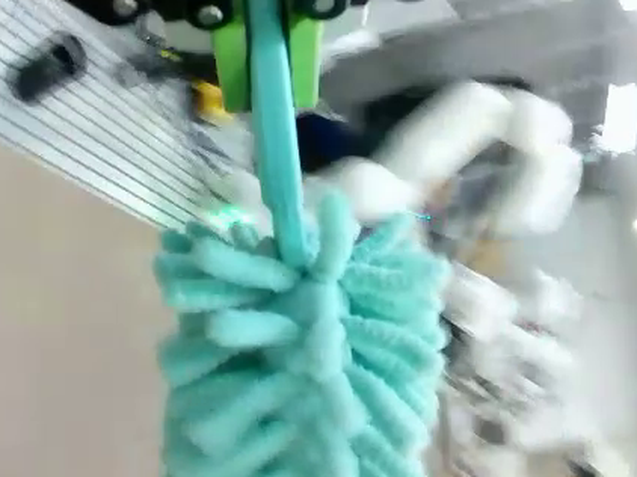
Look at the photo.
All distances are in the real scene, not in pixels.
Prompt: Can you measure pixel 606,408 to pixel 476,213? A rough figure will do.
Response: From pixel 606,408 to pixel 476,213 it is 527 centimetres.

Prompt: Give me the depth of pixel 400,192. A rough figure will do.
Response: From the look of it, pixel 400,192 is 103 centimetres from the camera.

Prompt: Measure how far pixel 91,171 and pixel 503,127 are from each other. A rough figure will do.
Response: The 3D distance between pixel 91,171 and pixel 503,127 comes to 74 centimetres.

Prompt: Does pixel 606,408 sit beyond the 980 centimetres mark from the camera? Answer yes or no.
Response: no

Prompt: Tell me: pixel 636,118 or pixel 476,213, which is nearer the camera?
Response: Between pixel 636,118 and pixel 476,213, the one closer to the camera is pixel 476,213.

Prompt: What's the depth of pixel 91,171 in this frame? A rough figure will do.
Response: The depth of pixel 91,171 is 84 centimetres.

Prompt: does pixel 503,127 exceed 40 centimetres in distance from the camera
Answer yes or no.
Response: yes

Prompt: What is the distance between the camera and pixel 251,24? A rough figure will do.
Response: Looking through the camera, pixel 251,24 is about 11 centimetres away.

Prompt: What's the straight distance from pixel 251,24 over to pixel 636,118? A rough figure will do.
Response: Pixel 636,118 lies at a distance from pixel 251,24 of about 479 centimetres.

